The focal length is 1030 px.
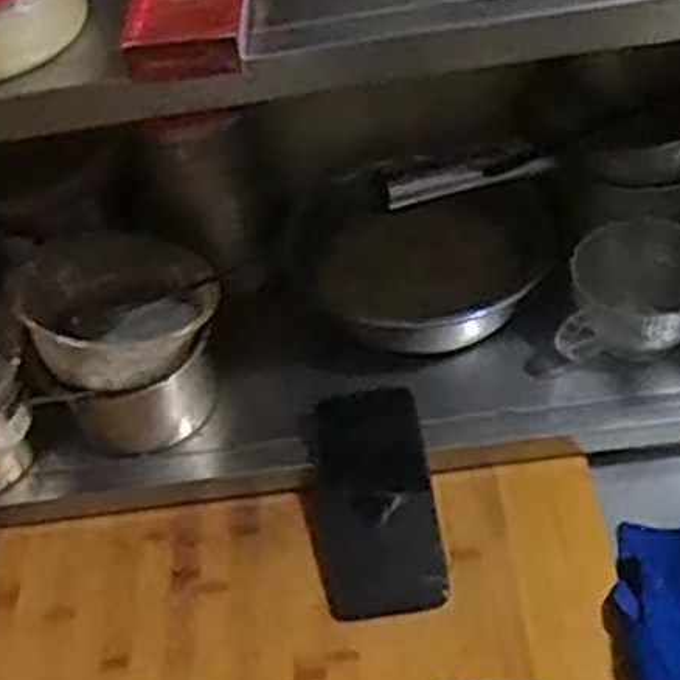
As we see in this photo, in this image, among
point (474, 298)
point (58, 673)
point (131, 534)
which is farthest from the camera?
point (474, 298)

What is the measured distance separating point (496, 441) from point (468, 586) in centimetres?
11.1

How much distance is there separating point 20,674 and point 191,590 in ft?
0.406

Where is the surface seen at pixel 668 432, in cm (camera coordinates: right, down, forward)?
(23.1, 6.5, 73.7)

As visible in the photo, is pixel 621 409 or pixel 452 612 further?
pixel 621 409

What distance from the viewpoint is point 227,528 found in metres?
0.736

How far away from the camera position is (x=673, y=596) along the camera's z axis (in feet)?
2.099

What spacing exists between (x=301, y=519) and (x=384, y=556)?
0.070 m

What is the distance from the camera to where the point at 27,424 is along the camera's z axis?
75.7 cm

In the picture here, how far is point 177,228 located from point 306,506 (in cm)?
25.1

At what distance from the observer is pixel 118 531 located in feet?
2.434

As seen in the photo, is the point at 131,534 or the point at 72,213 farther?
the point at 72,213

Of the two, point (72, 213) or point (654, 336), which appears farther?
point (72, 213)

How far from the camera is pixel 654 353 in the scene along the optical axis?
74.3cm

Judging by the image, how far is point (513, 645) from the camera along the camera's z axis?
65.3cm

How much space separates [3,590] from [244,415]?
0.697 feet

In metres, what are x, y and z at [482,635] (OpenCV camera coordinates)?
(0.090, 0.189, 0.660)

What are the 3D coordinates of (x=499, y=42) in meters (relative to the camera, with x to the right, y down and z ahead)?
(0.079, -0.148, 0.523)

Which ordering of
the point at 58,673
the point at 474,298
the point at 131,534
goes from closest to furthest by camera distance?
the point at 58,673 → the point at 131,534 → the point at 474,298

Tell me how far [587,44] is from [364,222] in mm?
305

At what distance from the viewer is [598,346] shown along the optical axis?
29.79 inches

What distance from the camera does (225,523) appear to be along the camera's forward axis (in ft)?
2.423

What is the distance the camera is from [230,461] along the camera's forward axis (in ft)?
2.520
